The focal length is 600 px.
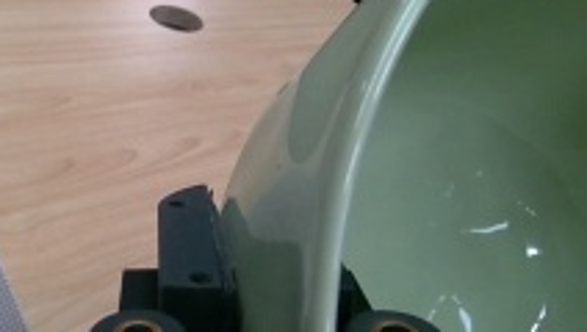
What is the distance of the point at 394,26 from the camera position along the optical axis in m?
0.076

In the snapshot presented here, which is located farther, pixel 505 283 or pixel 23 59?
pixel 23 59

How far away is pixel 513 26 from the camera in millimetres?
119

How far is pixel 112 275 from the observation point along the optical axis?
11.38 inches

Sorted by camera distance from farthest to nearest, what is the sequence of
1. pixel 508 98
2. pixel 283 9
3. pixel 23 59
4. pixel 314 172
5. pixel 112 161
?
1. pixel 283 9
2. pixel 23 59
3. pixel 112 161
4. pixel 508 98
5. pixel 314 172

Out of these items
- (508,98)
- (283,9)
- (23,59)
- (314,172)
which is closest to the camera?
(314,172)

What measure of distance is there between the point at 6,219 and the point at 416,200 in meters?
0.231

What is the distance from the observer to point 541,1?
0.374 ft

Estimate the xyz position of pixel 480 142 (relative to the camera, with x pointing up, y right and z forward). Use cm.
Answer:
(0.5, 3.9, 14.0)

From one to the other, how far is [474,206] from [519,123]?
2.0 centimetres

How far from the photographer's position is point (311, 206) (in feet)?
0.237

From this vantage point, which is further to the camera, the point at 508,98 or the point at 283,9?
the point at 283,9

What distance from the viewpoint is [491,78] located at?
0.131m

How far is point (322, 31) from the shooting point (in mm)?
621

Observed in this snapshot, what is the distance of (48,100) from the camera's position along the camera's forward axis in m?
0.381

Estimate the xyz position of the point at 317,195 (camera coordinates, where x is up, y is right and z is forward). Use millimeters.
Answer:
(-3, 2, 71)

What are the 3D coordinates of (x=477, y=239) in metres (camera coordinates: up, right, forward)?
(-0.017, 0.041, 0.146)

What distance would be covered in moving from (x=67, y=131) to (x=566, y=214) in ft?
0.981

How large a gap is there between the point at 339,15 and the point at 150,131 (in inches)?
13.29

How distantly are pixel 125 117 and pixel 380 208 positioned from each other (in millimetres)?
290

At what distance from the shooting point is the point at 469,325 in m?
0.148

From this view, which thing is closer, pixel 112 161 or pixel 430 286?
pixel 430 286
